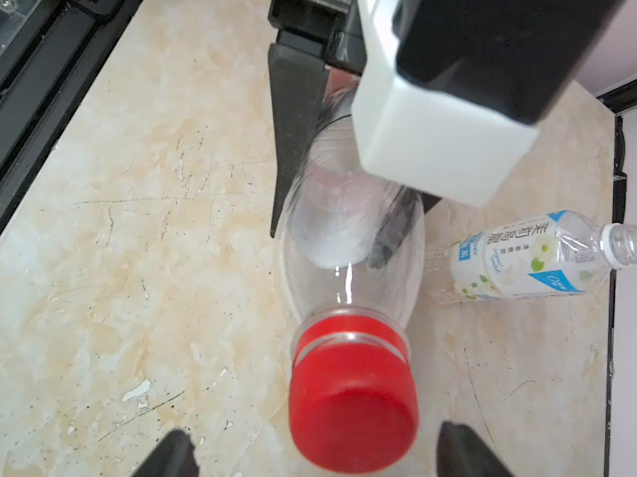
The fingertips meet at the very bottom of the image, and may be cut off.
offset fingertips→the red cap at (353,414), gripper frame, all three axes
[inches] 0.3 inches right, then 0.1 inches up, then 0.3 inches forward
